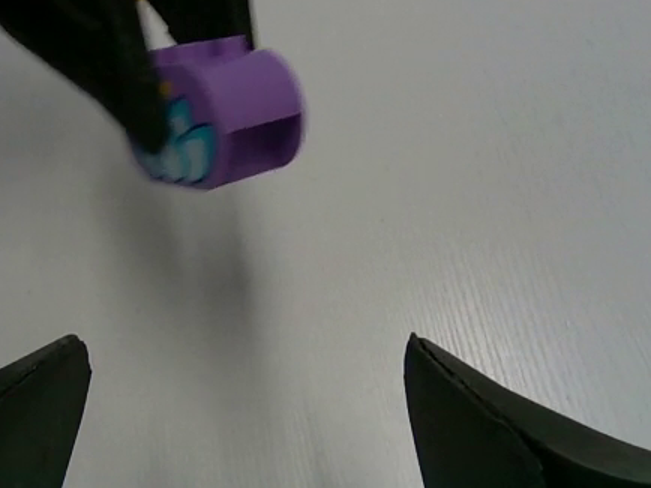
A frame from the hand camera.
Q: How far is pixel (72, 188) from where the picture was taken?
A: 44.2 cm.
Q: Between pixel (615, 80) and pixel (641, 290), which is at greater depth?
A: Pixel (615, 80).
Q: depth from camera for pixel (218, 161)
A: 17.5 cm.
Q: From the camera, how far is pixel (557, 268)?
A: 37.1 cm.
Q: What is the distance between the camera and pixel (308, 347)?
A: 36.6 cm.
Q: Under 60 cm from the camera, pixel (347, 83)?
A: Yes.
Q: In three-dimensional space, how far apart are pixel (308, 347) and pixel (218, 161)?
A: 21.1 cm.
